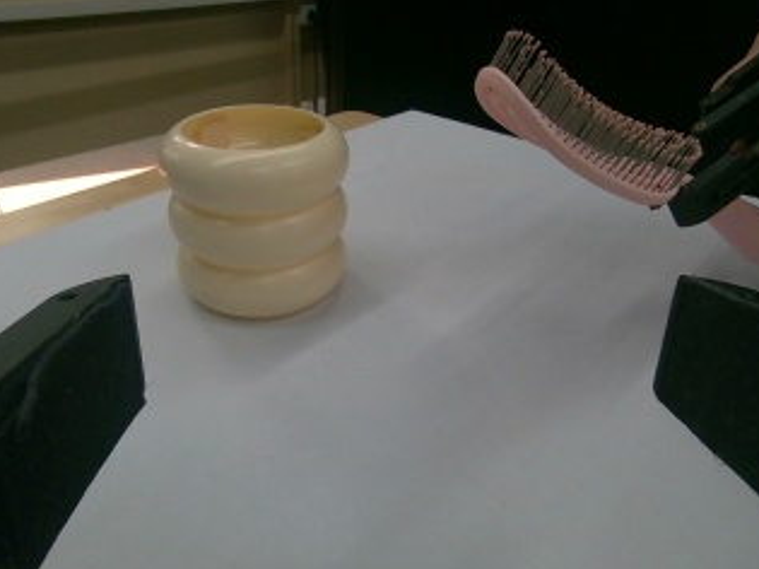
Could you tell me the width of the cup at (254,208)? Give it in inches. Roughly 3.8 inches
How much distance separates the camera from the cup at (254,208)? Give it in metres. Roughly 0.260 metres
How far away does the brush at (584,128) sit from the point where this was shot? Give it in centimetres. Roughly 25.1 centimetres
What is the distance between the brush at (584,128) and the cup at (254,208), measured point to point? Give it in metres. Roughly 0.165 metres
